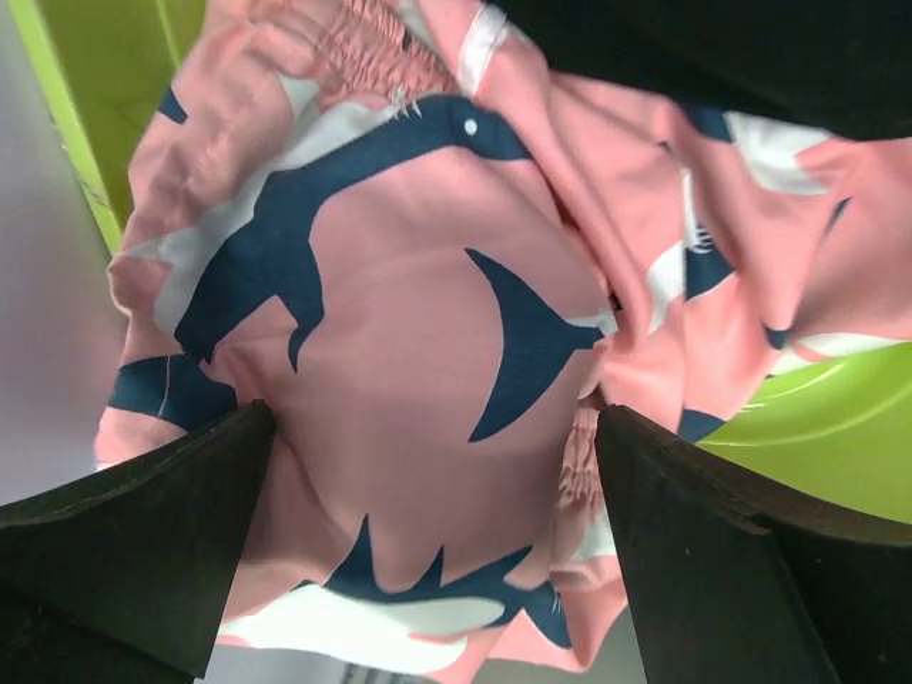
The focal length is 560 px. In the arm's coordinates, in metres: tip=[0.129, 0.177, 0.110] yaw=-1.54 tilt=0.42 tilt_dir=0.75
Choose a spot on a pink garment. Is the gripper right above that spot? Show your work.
Pink garment: pixel (406, 235)
Spot straight below the gripper: (435, 419)
Gap right in the image ≈ -0.009 m
Gap up in the image ≈ 0.047 m
Image right, in the arm's axes = (cos(yaw), sin(yaw)) = (cos(-1.54), sin(-1.54)) = (0.031, -1.000)
Image up, in the arm's axes = (-sin(yaw), cos(yaw)) = (1.000, 0.031)
Move = gap right × image right + gap up × image up = -0.009 × (0.031, -1.000) + 0.047 × (1.000, 0.031) = (0.047, 0.010) m
New position = tip + move = (0.129, 0.177) + (0.047, 0.010) = (0.176, 0.187) m
Distance to move = √(0.047² + 0.010²) = 0.048 m
Lined up (within 0.02 m)? 0.048 ≥ 0.02, so no
